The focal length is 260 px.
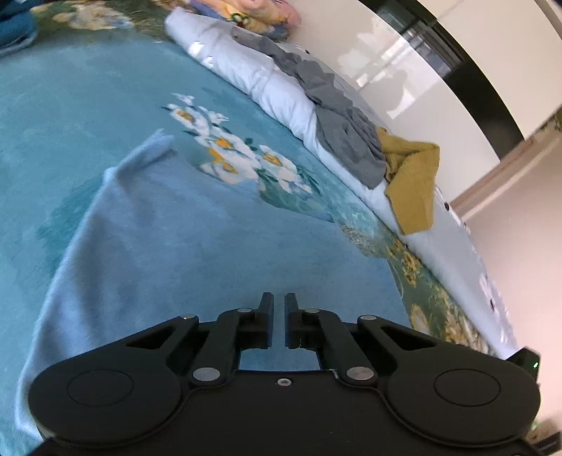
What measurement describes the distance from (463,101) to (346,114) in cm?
151.1

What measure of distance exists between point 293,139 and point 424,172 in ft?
0.87

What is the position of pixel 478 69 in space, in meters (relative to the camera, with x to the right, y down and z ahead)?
(1.252, -1.066, 1.089)

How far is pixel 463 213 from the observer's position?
296.5 centimetres

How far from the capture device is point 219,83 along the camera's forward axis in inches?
15.68

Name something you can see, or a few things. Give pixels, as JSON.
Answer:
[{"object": "bed", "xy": [52, 105]}]

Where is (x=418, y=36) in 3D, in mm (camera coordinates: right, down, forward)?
(832, -1239, 1125)

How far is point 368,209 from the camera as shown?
461mm

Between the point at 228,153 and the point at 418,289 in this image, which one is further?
the point at 418,289

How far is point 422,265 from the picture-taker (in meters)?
0.49

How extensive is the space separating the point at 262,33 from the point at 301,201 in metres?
0.98

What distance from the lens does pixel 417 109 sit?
4.602 ft

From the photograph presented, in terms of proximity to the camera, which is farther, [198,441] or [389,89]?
[389,89]

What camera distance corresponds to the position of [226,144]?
0.31 metres

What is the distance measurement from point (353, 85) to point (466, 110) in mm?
784

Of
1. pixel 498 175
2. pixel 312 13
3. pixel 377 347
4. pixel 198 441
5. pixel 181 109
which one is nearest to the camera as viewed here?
pixel 198 441

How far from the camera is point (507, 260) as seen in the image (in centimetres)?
203.3

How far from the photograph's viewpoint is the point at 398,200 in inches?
17.29
